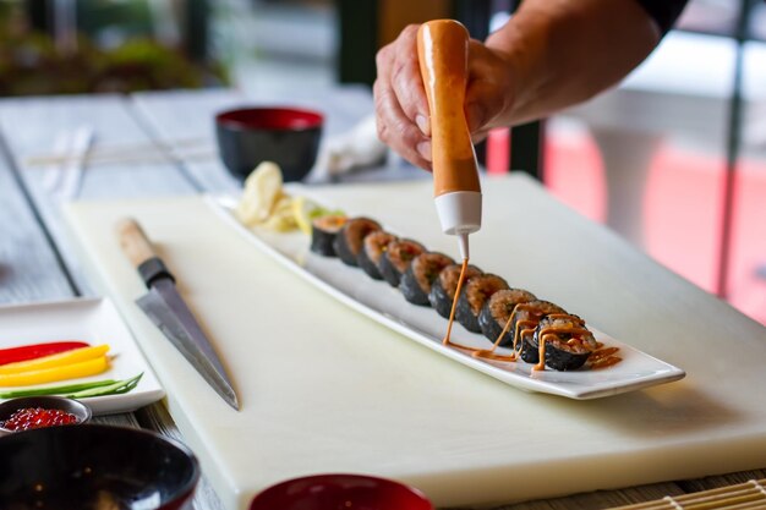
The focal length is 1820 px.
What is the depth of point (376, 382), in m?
1.399
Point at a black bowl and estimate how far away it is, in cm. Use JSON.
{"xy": [269, 140], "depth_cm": 197.5}
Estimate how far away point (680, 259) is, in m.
2.975
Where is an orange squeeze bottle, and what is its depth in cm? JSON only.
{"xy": [449, 127], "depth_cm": 138.6}
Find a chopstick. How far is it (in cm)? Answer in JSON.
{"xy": [132, 153], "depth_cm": 218.7}
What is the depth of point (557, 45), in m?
1.772
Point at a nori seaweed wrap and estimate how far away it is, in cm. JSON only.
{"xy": [564, 341], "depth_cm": 135.8}
